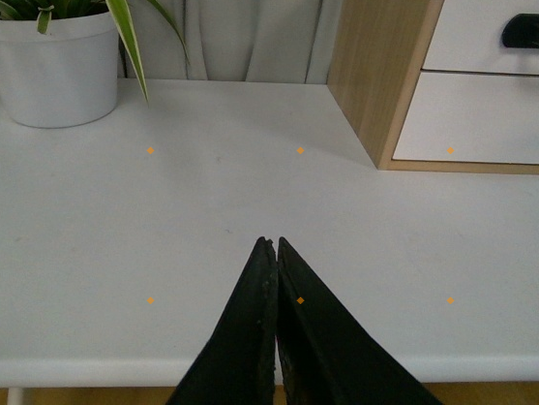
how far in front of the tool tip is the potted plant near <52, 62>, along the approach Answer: around 35.5 centimeters
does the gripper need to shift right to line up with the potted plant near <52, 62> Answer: nope
